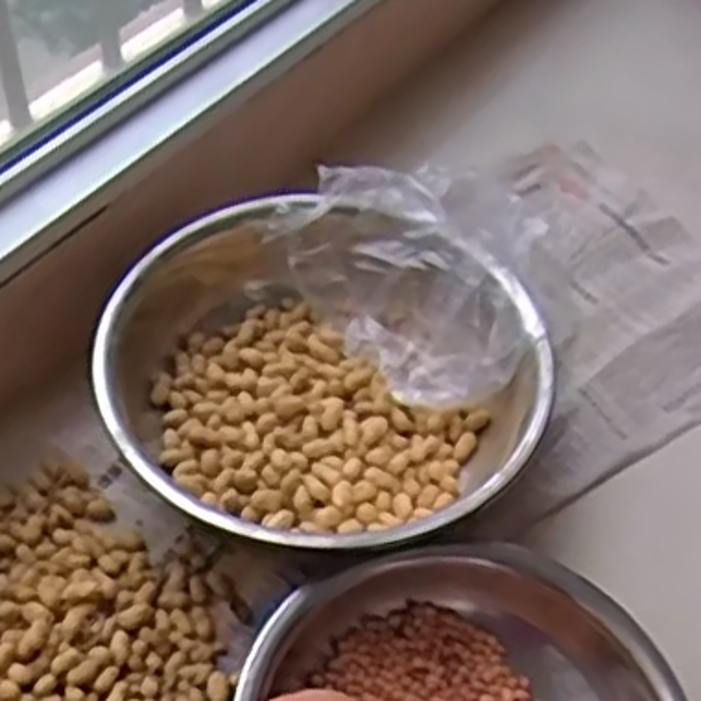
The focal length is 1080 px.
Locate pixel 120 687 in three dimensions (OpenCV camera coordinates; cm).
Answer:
(-17.5, 25.6, 81.3)

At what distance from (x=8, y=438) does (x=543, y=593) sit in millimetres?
484

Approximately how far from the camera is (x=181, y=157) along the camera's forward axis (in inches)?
39.16

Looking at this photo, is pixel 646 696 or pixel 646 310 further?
pixel 646 310

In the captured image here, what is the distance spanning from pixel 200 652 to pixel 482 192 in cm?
53.8

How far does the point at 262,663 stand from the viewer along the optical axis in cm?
75.4

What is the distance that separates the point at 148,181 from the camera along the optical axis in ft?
3.203

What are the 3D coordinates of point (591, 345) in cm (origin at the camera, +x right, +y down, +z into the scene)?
(24.2, -0.4, 109.5)

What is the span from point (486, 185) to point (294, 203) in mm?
220

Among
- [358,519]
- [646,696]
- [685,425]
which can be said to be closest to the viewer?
[646,696]

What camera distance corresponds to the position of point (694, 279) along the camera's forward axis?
1.150 m

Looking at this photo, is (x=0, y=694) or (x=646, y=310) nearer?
(x=0, y=694)

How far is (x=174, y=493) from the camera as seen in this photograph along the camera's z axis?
82.3cm

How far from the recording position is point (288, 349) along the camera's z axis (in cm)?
103.9

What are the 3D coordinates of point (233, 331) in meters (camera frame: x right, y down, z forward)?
(-0.114, -0.019, 1.043)

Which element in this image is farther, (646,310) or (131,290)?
(646,310)

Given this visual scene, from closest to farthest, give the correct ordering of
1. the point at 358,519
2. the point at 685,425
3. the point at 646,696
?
1. the point at 646,696
2. the point at 358,519
3. the point at 685,425

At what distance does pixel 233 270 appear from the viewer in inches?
40.97

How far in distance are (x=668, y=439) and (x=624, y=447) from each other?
4.7 centimetres

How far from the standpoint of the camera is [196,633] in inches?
33.65

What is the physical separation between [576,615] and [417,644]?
12.7 cm

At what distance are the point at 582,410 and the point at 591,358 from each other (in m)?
0.077

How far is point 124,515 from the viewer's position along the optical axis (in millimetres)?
939
